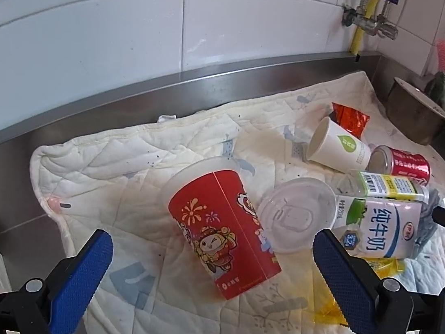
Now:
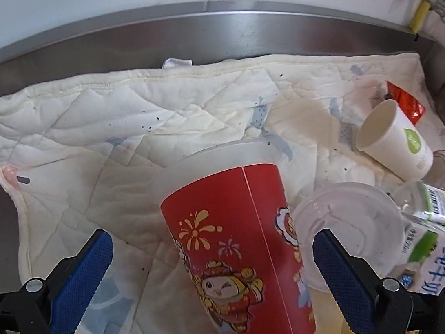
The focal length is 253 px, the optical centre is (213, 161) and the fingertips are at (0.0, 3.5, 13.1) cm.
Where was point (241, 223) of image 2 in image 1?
[216, 202]
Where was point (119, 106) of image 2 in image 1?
[133, 149]
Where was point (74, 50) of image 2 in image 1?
[101, 114]
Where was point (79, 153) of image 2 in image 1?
[105, 185]
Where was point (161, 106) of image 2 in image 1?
[159, 148]
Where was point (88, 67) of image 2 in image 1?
[110, 125]
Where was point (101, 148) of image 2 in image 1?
[120, 180]
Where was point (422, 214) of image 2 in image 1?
[359, 192]
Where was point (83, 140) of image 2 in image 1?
[109, 174]
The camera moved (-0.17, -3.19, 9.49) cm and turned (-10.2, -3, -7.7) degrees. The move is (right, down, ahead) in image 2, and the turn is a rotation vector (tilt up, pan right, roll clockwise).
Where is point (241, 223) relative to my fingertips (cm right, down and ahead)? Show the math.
Same point in image 1: (216, 202)
Lens distortion: small
Corrected for the turn = (216, 202) rotated by (10.2, 3, 7.7) degrees = (227, 158)
Shift in y = 158 − 223 = -65 px
Pixels from centre = 158 − 161 = -3 px
Depth = (focal length × move down − pixels from centre × move ahead) / shift = (253 × (-3.19) − (-3) × 9.49) / (-65) = (-807.07 − (-28.47)) / (-65) = -778.6 / (-65) = 12.0 cm
Right of the camera = (x − centre x) × depth / focal length = (241 − 213) × 12.0 / 253 = 1.3 cm
Down from the camera = (y − centre y) × depth / focal length = (223 − 161) × 12.0 / 253 = 2.9 cm
From the fingertips = (right, down, depth) − fingertips = (1.3, 2.9, 12.0) − (0.0, 3.5, 13.1) = (1.3, -0.6, -1.1) cm
Would the fingertips close on that exact spot? yes
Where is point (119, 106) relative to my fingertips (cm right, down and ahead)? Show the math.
Same point in image 1: (133, 149)
Lens distortion: small
Corrected for the turn = (133, 149) rotated by (10.2, 3, 7.7) degrees = (151, 94)
Shift in x = 151 − 119 = 32 px
Pixels from centre = 151 − 213 = -62 px
Depth = (focal length × move right − pixels from centre × move ahead) / shift = (253 × (-0.17) − (-62) × 9.49) / 32 = (-43.01 − (-588.38)) / 32 = 545.37 / 32 = 17.0 cm
Right of the camera ≈ -6.8 cm
Down from the camera ≈ -4.0 cm
From the fingertips = (right, down, depth) − fingertips = (-6.8, -4.0, 17.0) − (0.0, 3.5, 13.1) = (-6.8, -7.5, 3.9) cm
Would the fingertips close on that exact spot? no
